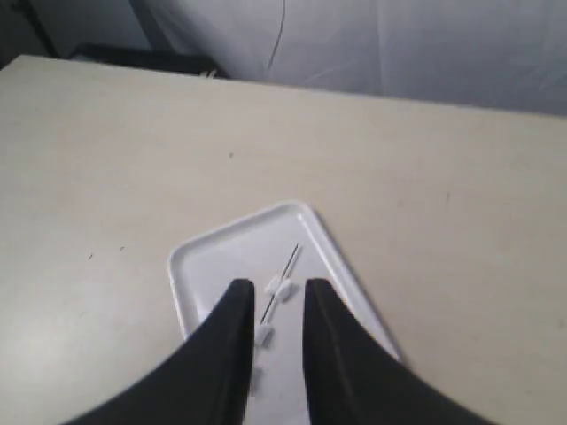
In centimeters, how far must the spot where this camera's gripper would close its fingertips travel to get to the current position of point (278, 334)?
35.7

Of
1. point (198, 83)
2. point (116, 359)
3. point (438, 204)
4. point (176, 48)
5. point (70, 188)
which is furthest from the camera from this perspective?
point (176, 48)

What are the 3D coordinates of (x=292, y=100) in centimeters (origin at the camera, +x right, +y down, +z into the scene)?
(1.9, -15.7, 72.4)

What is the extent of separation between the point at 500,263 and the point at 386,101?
1.019 ft

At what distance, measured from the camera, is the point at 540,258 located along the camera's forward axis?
46.5cm

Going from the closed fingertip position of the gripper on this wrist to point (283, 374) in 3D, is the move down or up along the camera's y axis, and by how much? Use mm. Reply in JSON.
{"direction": "down", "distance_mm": 145}

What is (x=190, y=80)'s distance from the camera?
0.82 m

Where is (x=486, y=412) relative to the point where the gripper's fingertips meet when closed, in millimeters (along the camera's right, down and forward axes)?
(179, 157, 263)

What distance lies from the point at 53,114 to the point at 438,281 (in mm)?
726

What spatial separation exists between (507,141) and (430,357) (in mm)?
320

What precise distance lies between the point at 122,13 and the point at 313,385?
3.695 ft

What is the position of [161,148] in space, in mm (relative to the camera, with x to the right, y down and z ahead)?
(-191, -74, 698)

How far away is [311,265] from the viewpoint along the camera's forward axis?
1.659 ft

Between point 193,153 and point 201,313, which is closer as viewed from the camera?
point 201,313

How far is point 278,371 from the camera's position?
17.11 inches

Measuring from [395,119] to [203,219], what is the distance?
1.033ft

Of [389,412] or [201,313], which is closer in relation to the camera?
[389,412]

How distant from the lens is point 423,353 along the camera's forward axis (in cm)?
42.4

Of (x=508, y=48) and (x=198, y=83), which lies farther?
(x=198, y=83)

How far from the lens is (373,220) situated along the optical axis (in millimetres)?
535

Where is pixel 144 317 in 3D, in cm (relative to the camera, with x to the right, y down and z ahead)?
(-15.6, 14.0, 50.2)

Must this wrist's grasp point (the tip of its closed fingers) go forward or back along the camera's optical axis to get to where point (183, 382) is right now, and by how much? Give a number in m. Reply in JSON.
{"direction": "back", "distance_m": 0.051}

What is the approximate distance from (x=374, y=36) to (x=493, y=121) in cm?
26.8

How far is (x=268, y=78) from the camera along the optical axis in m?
0.96

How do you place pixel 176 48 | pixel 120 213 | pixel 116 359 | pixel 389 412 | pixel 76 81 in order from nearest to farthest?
pixel 389 412 < pixel 116 359 < pixel 120 213 < pixel 76 81 < pixel 176 48

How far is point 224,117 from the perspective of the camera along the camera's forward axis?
0.72 meters

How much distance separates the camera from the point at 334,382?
0.07 metres
